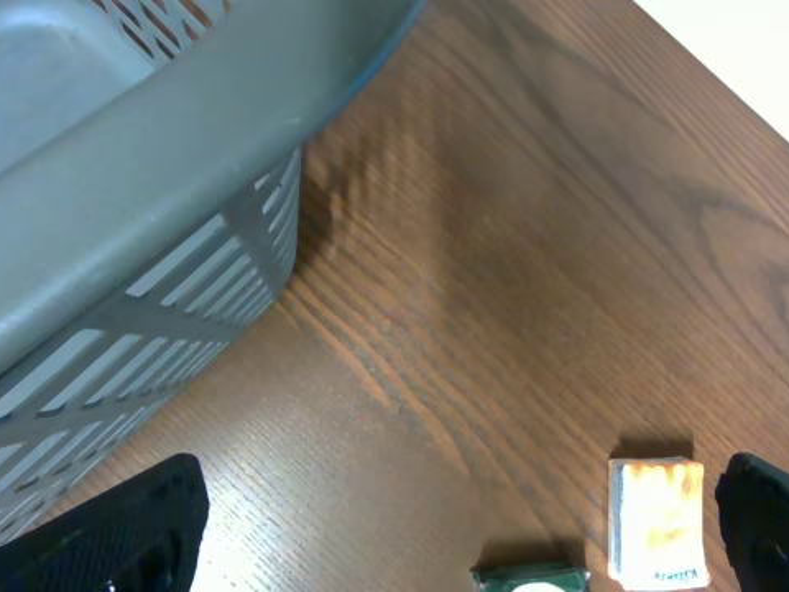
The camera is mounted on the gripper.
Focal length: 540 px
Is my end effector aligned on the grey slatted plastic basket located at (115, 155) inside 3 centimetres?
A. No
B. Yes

A

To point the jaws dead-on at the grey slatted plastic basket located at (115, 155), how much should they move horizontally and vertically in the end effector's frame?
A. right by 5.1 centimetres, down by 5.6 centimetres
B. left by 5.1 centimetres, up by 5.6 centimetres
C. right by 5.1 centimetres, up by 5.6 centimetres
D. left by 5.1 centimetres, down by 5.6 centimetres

B

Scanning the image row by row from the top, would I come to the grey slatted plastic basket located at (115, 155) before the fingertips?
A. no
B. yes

B

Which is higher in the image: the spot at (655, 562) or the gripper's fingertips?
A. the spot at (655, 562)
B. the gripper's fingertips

B

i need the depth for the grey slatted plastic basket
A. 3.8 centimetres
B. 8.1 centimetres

B

